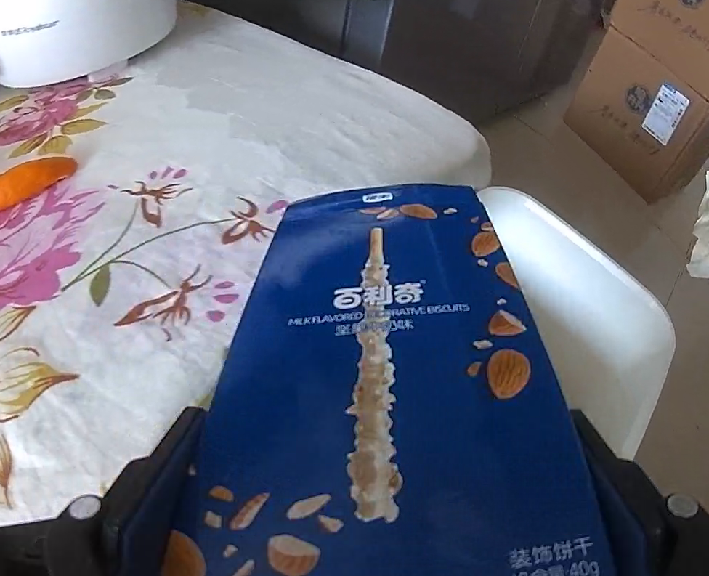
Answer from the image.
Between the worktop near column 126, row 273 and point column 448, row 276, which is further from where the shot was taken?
The worktop near column 126, row 273.
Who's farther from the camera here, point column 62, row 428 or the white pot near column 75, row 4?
The white pot near column 75, row 4.
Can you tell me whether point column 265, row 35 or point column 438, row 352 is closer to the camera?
Point column 438, row 352.
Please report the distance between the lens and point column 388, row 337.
Approx. 12.3 cm.
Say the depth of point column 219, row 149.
Approx. 29.0 cm.
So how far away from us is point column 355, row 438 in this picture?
Approx. 9.7 cm.
